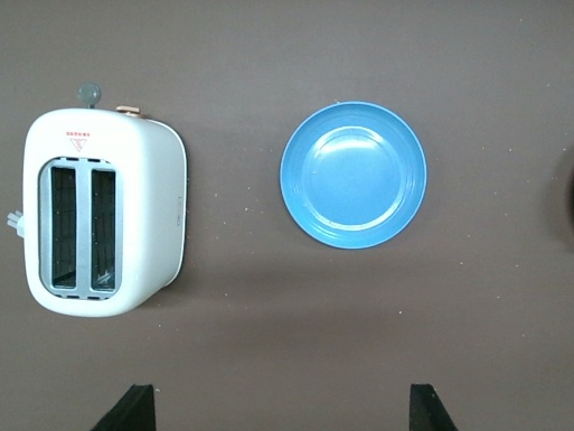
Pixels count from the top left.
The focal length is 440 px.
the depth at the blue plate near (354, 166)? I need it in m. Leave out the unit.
0.602

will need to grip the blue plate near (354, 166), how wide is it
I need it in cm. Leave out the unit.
19.7

